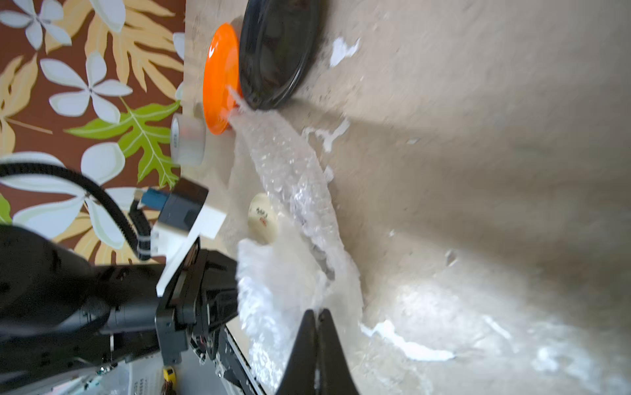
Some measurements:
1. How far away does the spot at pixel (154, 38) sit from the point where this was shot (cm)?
57.1 cm
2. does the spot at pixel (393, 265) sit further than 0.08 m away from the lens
yes
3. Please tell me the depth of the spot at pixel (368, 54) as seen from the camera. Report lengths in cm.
16.8 cm
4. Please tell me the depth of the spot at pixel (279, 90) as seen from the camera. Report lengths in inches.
9.0 in
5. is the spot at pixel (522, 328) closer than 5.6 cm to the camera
no
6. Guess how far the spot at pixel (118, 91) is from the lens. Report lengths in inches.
21.5 in
